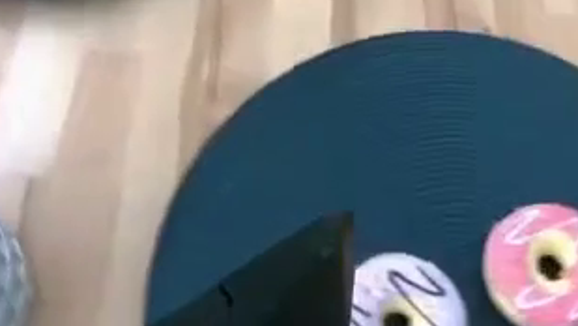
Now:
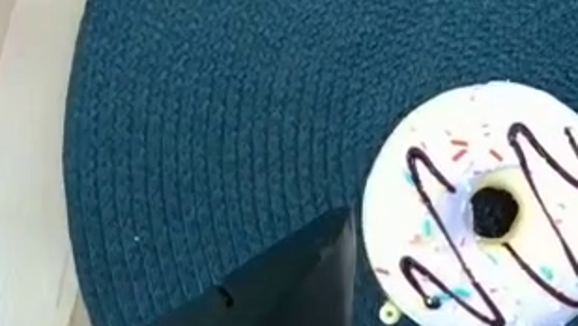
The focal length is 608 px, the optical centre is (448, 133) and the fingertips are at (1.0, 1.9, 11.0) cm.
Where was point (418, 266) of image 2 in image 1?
out of view
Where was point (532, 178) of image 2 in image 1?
[407, 297]
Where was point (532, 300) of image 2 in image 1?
out of view
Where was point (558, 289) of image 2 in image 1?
out of view
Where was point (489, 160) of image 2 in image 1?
[383, 293]
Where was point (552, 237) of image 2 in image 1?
[427, 324]
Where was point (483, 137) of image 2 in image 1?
[376, 283]
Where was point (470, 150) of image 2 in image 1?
[372, 291]
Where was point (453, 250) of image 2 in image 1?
out of view
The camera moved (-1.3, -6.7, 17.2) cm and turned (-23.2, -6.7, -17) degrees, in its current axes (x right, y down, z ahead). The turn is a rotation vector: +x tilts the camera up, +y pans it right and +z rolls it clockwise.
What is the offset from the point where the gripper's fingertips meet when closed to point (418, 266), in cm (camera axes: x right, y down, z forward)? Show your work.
Match in image 1: out of view, so can't triangulate
Depth ≈ 17.9 cm
Right of the camera = (x - centre x) · depth / focal length = (418 - 448) · 17.9 / 608 = -0.9 cm
Down from the camera = (y - centre y) · depth / focal length = (266 - 133) · 17.9 / 608 = 3.9 cm
From the fingertips = (right, down, depth) - fingertips = (-0.9, 3.9, 17.9) - (1.0, 1.9, 11.0) = (-1.9, 2.0, 6.9) cm
If I closed now, would that point be between the fingertips? no
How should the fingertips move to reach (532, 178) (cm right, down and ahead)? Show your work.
Match in image 1: (407, 297)
Lens distortion: small
Corrected for the turn = (407, 297) rotated by (23.2, 6.7, 17) degrees = (469, 41)
Disparity in y = 41 - 178 = -137 px
Pixels from centre = 41 - 133 = -92 px
Depth = (focal length · move down - pixels from centre · move ahead) / disparity = (608 · (-6.7) - (-92) · 17.2) / (-137) = (-4073.6 - (-1582.4)) / (-137) = -2491.2 / (-137) = 18.2 cm
Right of the camera = (x - centre x) · depth / focal length = (532 - 448) · 18.2 / 608 = 2.5 cm
Down from the camera = (y - centre y) · depth / focal length = (178 - 133) · 18.2 / 608 = 1.3 cm
From the fingertips = (right, down, depth) - fingertips = (2.5, 1.3, 18.2) - (1.0, 1.9, 11.0) = (1.5, -0.6, 7.2) cm
If I closed now, would that point be between the fingertips? no
